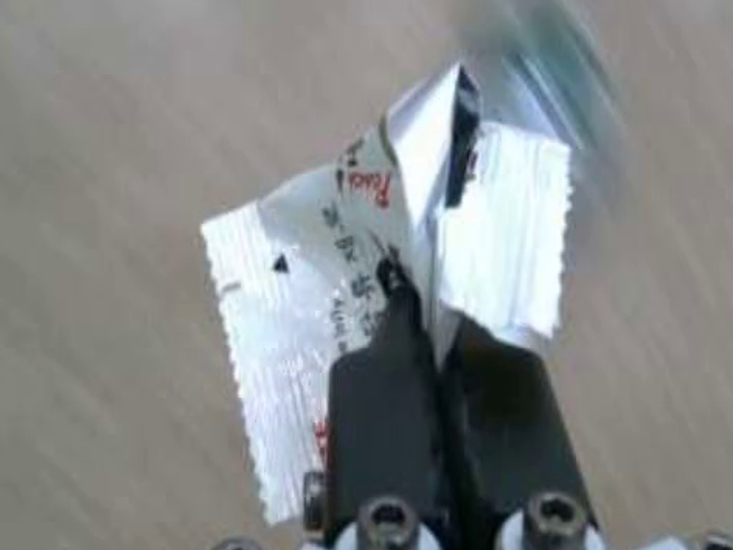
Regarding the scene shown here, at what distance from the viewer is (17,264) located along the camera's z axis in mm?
370

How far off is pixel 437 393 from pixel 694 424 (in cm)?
19.4

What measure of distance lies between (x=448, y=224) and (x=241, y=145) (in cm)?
28.7

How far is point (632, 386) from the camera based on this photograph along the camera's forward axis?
0.293 m

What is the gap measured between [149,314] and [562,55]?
0.243 meters

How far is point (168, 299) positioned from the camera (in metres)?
0.346

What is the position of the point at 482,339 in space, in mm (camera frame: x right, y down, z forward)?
(20, 8, 130)

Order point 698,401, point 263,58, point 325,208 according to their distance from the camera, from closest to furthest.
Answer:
point 325,208 < point 698,401 < point 263,58

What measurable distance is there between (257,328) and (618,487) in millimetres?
166

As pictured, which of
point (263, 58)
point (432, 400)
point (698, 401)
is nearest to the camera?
point (432, 400)

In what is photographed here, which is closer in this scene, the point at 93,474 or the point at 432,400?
the point at 432,400

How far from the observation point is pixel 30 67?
18.57 inches

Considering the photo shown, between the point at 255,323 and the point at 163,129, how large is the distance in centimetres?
28.6

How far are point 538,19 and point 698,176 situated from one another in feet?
0.420

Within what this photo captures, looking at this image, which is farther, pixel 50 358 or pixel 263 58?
pixel 263 58

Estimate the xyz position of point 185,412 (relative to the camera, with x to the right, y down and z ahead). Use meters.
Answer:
(-0.074, 0.042, 0.308)

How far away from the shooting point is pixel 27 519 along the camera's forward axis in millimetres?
286

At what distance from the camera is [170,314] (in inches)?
13.37

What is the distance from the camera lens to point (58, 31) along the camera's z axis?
1.617 feet

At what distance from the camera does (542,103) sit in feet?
1.309

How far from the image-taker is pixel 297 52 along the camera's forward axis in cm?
45.1

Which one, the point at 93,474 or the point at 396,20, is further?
the point at 396,20

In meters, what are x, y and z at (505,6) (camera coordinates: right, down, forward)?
(0.082, -0.118, 0.454)
